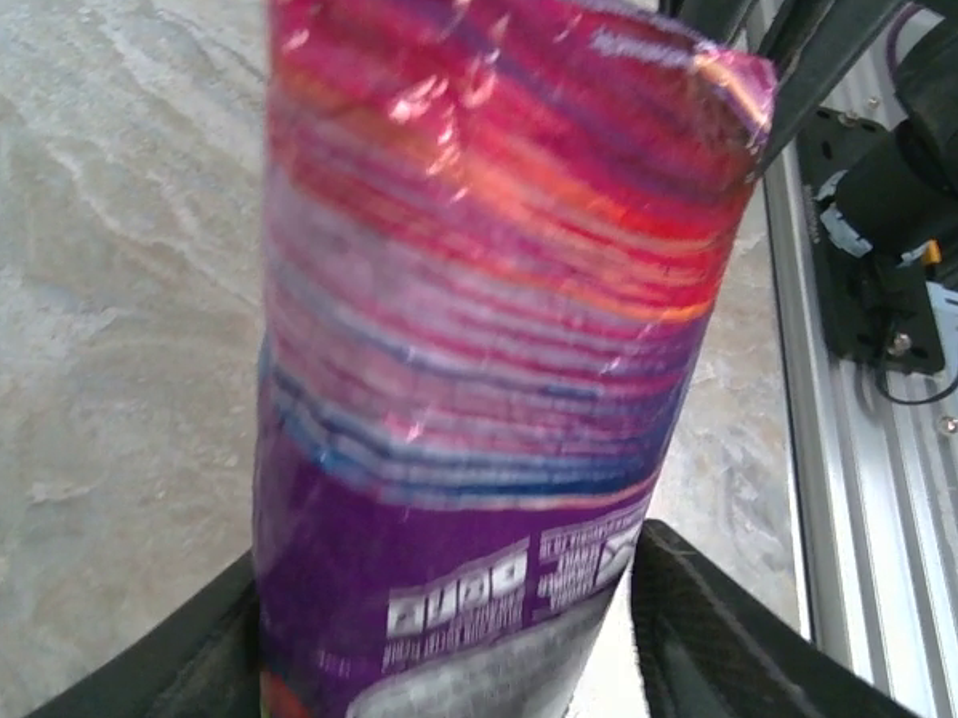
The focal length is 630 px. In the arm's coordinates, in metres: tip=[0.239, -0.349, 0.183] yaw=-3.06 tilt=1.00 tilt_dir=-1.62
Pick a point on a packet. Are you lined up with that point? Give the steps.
Packet: at (481, 322)
Where the gripper would land if lowered vertically: (471, 557)
Error right in the picture ~ -0.010 m
Error up in the picture ~ 0.010 m
Picture right, in the arm's axes = (cos(yaw), sin(yaw)) = (cos(-3.06), sin(-3.06)) = (-0.997, -0.082)
Picture up, in the arm's axes = (-sin(yaw), cos(yaw)) = (0.082, -0.997)
Move = error right * picture right + error up * picture up = -0.010 * (-0.997, -0.082) + 0.010 * (0.082, -0.997) = (0.011, -0.009) m
New position = tip + move = (0.239, -0.349) + (0.011, -0.009) = (0.250, -0.358) m
Distance to move = sqrt(0.011**2 + (-0.009)**2) = 0.014 m
Lined up (within 0.02 m)? 0.014 < 0.02, so yes
